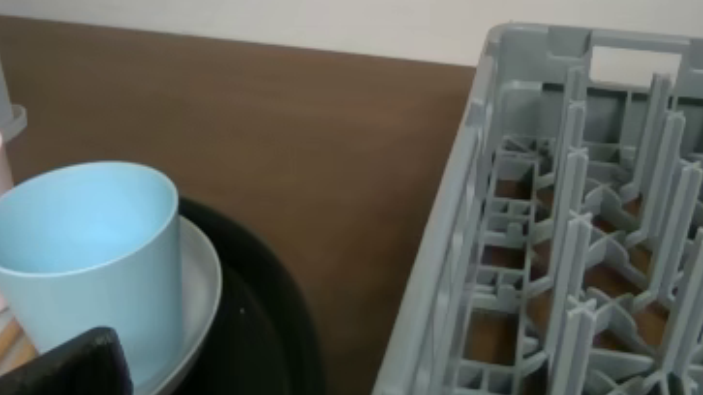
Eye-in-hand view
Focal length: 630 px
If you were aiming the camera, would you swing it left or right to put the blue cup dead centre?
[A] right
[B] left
B
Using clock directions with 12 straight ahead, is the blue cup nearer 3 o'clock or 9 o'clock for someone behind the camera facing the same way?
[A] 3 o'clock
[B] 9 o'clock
B
